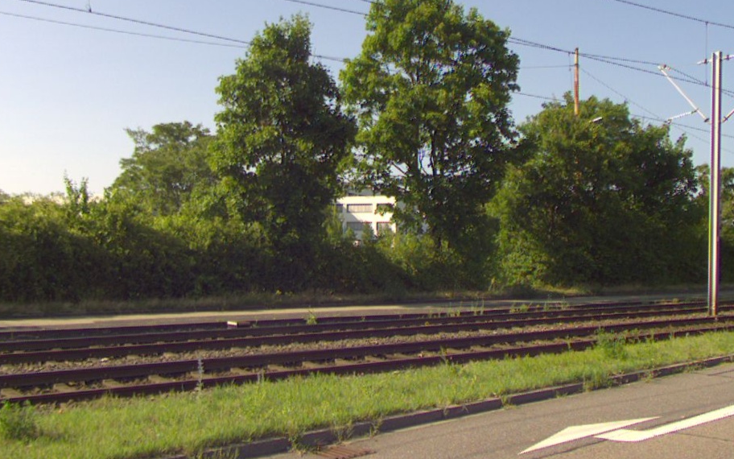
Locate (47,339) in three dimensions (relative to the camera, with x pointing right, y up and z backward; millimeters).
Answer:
(-5909, -1953, -14208)

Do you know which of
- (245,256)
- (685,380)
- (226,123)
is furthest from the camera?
(226,123)

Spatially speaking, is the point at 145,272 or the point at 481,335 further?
the point at 145,272

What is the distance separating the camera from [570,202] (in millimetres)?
36798

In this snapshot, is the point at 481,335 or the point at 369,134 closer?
the point at 481,335

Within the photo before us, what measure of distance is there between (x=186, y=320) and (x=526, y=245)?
22428mm

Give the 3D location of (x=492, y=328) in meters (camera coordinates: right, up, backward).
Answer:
(2.86, -2.20, -18.86)

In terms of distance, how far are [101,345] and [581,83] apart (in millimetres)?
31795

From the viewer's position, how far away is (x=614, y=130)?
39.8 metres

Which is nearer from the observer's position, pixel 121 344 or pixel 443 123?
pixel 121 344

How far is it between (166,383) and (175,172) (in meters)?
69.4

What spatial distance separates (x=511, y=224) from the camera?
36.4 meters

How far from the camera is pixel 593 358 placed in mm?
11595

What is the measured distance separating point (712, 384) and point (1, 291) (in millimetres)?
17066

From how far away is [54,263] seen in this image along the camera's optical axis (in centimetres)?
2121

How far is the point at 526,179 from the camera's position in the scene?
38660mm

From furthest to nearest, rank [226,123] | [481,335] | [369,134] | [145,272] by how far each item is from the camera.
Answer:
1. [369,134]
2. [226,123]
3. [145,272]
4. [481,335]

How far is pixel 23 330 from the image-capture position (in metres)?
15.1

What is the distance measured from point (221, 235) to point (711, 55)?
15318 millimetres

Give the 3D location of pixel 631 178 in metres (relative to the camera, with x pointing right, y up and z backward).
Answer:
(12.17, 2.28, -39.04)

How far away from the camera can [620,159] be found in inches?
1455

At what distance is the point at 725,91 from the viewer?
24317mm

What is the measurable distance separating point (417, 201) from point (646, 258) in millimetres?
16593
